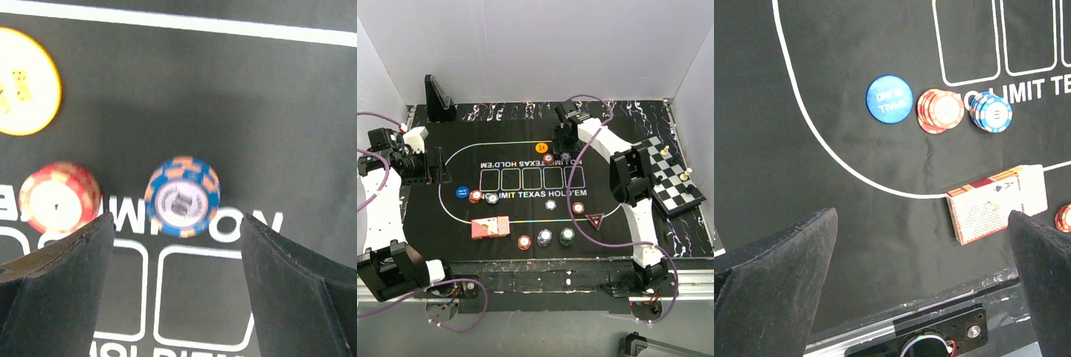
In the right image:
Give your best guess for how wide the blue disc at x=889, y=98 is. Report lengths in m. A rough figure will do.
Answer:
It's about 0.05 metres across.
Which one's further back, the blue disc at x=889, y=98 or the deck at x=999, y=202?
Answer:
The deck is more distant.
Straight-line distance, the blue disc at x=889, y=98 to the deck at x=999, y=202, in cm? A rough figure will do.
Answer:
roughly 18 centimetres
